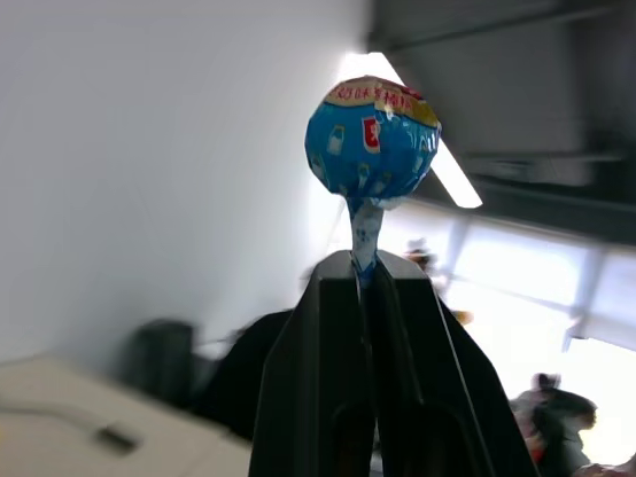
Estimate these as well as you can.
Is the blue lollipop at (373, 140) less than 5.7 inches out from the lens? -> yes
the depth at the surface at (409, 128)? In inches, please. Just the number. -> 3.5
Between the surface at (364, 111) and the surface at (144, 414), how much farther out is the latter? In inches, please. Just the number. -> 28.1
